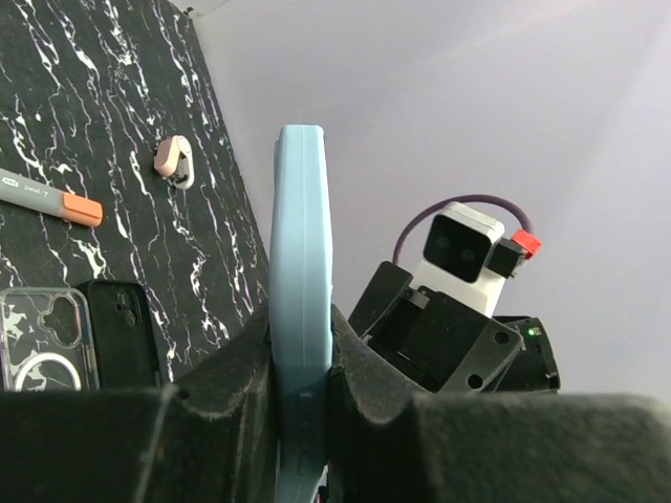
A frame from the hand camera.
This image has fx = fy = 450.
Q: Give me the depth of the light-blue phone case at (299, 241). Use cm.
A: Roughly 9.7 cm
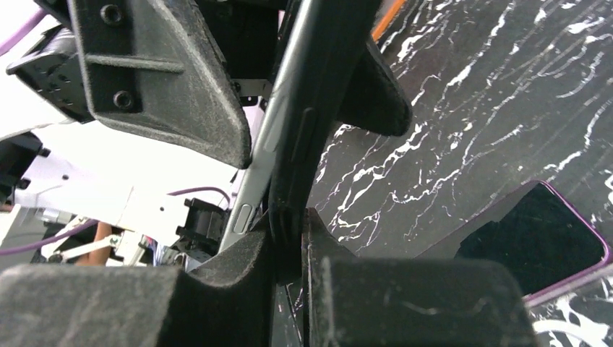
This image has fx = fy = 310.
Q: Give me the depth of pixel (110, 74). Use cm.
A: Roughly 11.7 cm
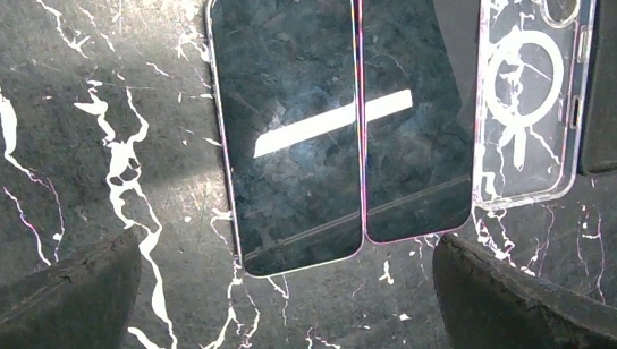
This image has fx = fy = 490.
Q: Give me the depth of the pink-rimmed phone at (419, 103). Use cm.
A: Roughly 26.7 cm
